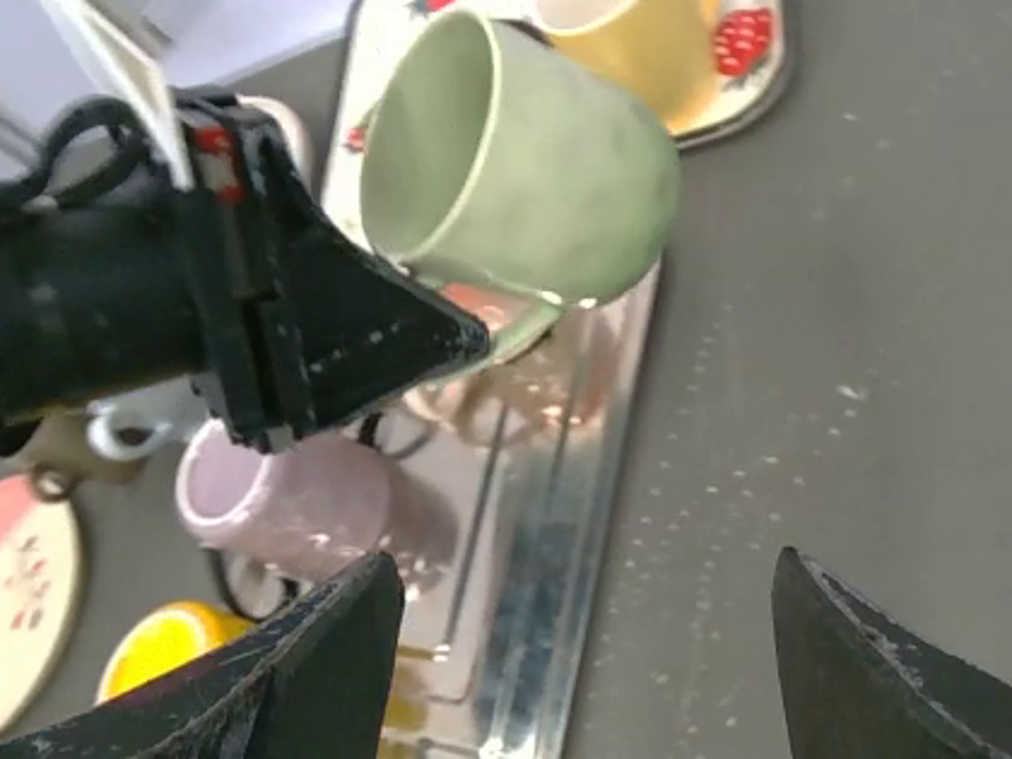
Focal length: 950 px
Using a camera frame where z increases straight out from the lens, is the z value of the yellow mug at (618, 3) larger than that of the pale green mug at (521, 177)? Yes.
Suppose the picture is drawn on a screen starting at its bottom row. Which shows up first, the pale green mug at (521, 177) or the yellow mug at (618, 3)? The pale green mug.
